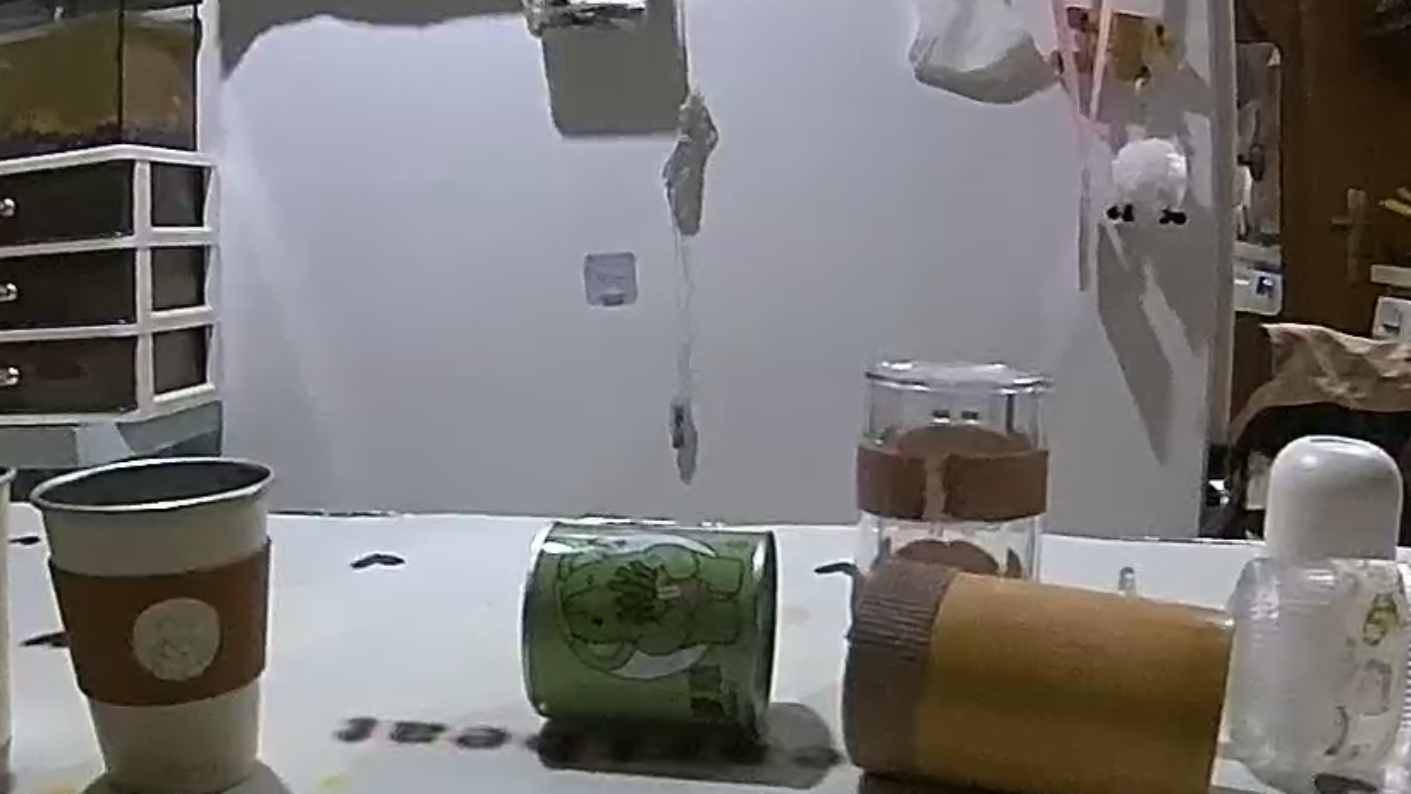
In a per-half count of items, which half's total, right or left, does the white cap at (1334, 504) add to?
Right.
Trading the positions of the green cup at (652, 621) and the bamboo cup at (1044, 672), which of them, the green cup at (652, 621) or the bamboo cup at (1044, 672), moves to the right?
The green cup.
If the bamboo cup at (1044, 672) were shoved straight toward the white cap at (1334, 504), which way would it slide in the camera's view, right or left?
Right.
